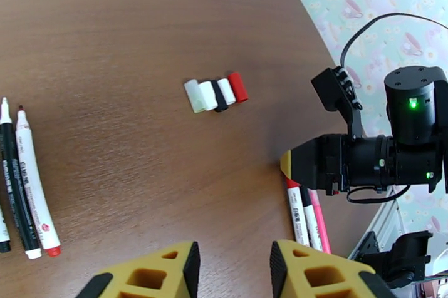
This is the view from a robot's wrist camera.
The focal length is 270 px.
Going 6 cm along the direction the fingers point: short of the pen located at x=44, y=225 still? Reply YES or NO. NO.
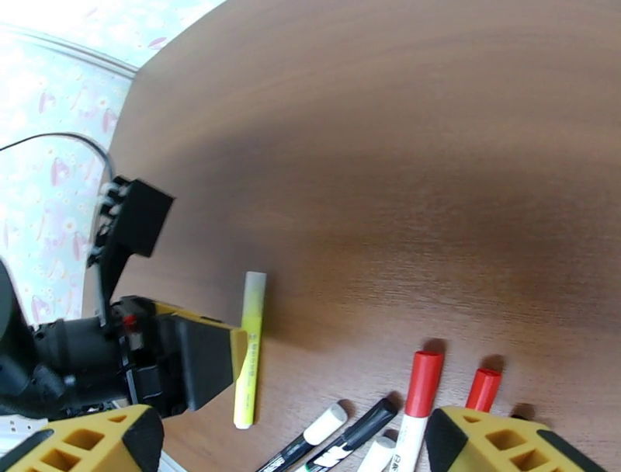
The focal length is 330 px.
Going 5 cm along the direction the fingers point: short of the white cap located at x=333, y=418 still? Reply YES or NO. YES.
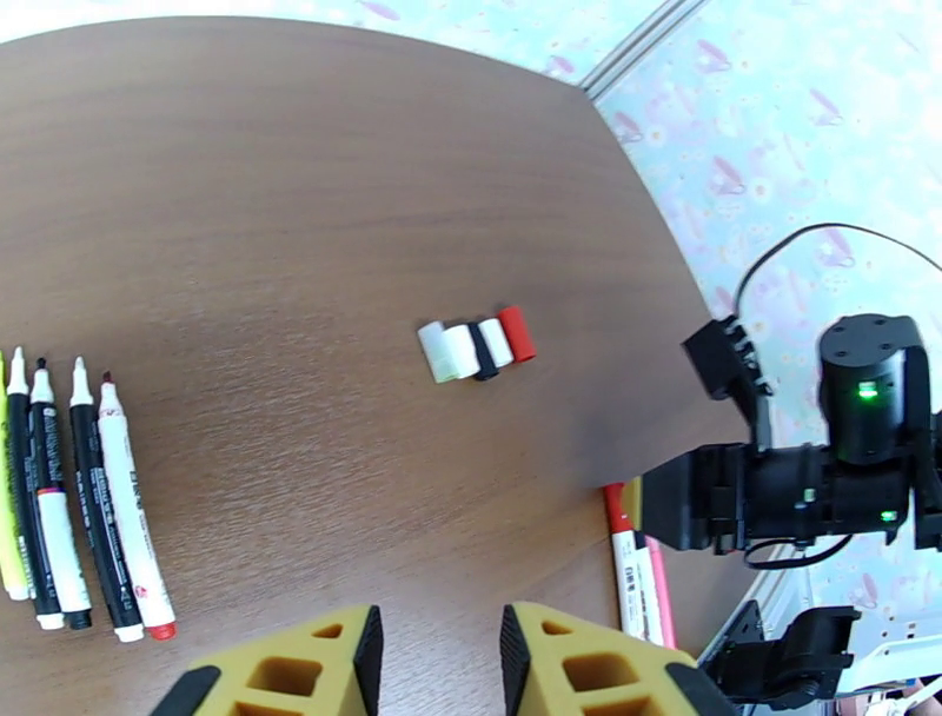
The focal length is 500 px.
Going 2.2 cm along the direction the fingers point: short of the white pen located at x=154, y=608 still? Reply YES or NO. YES.
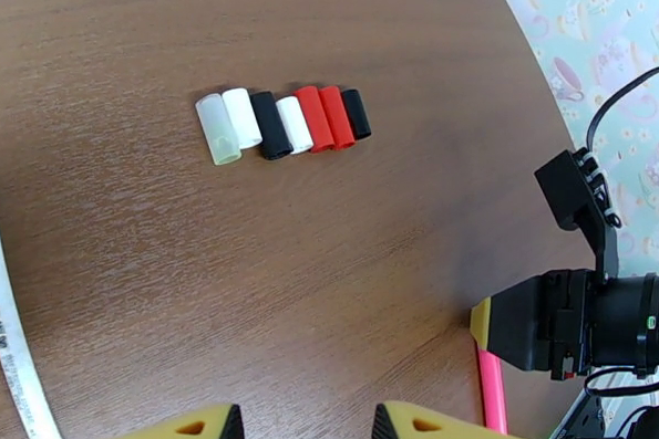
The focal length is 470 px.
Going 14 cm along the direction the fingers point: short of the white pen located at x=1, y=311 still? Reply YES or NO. NO.
